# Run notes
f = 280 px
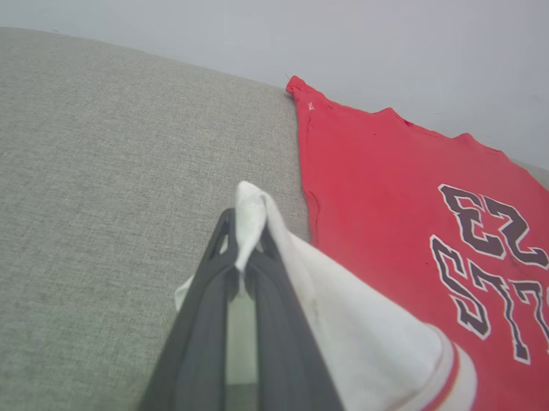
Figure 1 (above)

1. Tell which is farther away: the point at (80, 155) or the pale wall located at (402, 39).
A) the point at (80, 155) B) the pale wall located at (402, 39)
B
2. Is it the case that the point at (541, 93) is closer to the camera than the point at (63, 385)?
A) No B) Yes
A
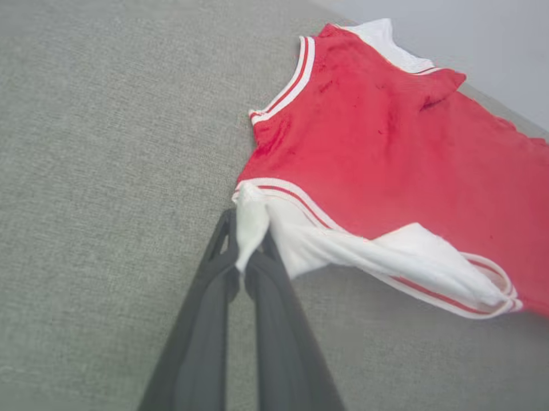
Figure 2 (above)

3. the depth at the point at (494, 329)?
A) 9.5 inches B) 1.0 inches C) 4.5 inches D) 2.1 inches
A
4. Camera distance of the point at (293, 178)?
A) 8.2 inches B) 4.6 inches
A
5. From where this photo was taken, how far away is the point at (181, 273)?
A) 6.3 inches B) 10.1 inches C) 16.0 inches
A
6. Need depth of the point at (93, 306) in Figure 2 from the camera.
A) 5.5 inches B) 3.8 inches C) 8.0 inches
A
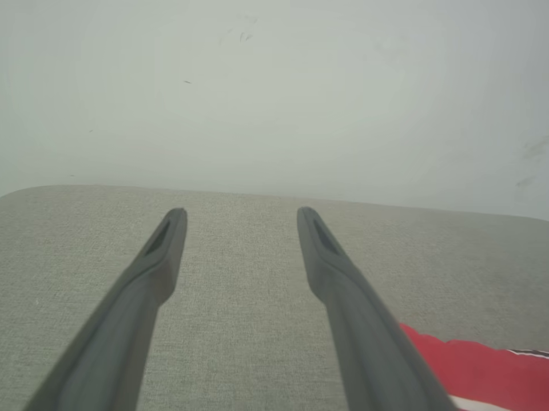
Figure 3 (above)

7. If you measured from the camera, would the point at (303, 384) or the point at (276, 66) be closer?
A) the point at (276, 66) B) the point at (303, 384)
B
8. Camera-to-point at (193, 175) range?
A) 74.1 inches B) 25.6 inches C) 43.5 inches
B
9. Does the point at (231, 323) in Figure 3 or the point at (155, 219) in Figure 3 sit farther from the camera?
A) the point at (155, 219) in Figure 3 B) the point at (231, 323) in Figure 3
A
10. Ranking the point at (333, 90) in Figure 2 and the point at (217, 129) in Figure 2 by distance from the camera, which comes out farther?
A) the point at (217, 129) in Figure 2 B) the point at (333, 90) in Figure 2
B
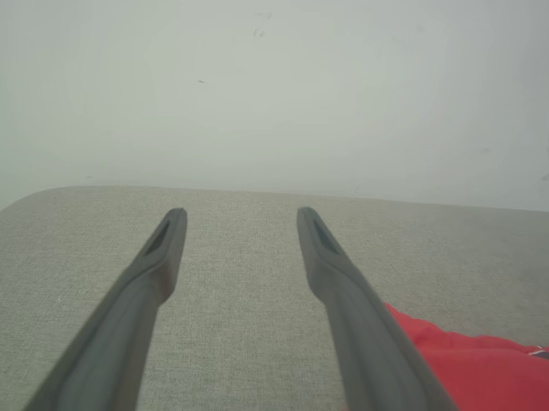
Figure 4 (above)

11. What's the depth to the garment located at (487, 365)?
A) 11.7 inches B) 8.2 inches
B
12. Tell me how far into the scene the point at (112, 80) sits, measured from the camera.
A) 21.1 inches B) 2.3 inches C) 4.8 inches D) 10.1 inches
A
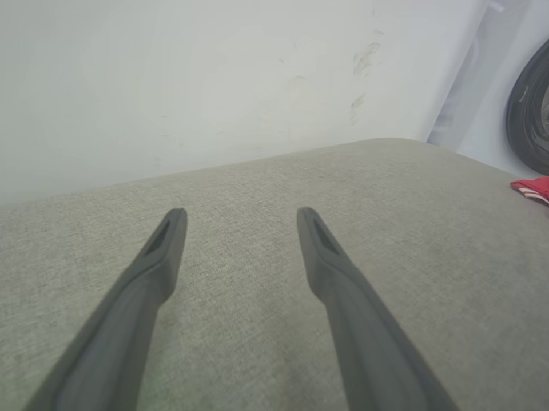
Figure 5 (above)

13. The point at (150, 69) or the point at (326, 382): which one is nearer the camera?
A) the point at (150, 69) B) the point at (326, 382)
B
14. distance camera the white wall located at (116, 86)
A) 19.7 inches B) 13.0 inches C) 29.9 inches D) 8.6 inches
B
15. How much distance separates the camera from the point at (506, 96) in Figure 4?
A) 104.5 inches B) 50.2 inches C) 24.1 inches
C
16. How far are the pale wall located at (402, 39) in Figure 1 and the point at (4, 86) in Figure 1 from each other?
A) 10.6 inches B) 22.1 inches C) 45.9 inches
B
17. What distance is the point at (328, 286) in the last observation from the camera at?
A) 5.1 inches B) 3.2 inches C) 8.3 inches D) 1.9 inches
B
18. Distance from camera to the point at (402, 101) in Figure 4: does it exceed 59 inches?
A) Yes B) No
B
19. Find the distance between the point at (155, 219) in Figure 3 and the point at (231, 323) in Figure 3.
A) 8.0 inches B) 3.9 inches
A
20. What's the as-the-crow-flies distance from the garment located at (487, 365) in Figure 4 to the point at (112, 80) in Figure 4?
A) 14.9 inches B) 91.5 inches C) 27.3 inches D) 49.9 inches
C
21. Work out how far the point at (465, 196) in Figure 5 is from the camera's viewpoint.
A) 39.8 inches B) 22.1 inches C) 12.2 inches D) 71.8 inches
C
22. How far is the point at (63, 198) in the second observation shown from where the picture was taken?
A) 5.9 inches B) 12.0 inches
A
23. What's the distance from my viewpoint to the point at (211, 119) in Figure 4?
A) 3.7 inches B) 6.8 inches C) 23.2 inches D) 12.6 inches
C
